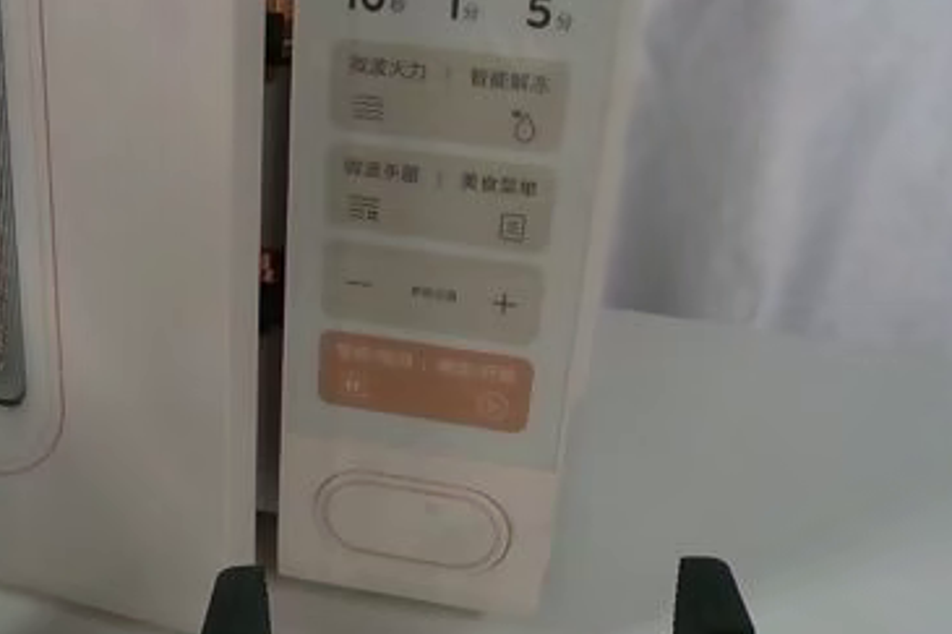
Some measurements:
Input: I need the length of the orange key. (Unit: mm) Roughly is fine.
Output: 57
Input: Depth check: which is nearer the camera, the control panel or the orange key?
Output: control panel
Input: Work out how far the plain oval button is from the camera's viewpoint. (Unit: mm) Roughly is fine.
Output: 295
